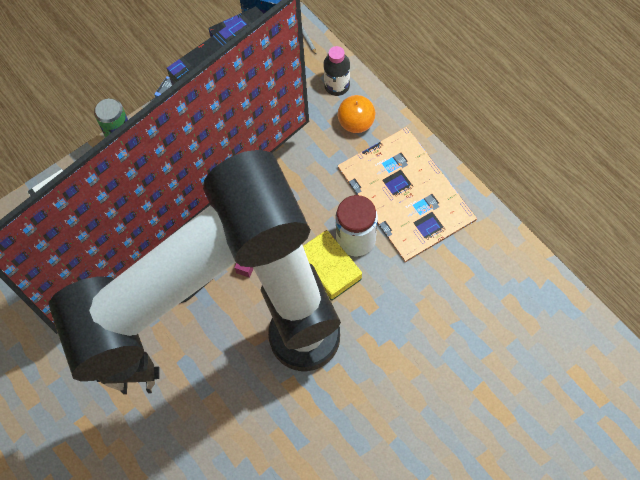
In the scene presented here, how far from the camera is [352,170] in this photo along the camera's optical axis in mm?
1663

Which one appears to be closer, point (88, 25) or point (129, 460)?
point (129, 460)

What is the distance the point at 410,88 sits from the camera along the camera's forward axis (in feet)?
8.363

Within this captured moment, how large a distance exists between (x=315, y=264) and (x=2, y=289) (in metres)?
0.577

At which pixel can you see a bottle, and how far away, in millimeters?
(336,72), 1672 millimeters

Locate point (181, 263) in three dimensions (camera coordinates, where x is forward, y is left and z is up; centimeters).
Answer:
(103.8, 16.5, -2.8)

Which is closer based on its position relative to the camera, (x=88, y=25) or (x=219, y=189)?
(x=219, y=189)

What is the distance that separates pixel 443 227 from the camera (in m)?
1.609

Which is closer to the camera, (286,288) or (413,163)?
(286,288)

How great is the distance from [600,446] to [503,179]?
3.601 feet

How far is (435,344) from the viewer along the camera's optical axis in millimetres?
1529

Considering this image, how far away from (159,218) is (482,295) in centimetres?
58.7

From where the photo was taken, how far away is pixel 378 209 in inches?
64.10

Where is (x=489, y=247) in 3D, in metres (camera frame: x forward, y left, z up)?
(1.601, -0.312, -0.014)

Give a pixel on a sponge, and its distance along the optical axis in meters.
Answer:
(332,264), 1.560 meters

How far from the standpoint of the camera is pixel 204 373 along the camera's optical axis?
4.987ft

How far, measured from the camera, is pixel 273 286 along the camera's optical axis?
1.186 metres

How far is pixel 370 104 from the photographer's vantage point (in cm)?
166.6

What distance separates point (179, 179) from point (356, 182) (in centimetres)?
38.0
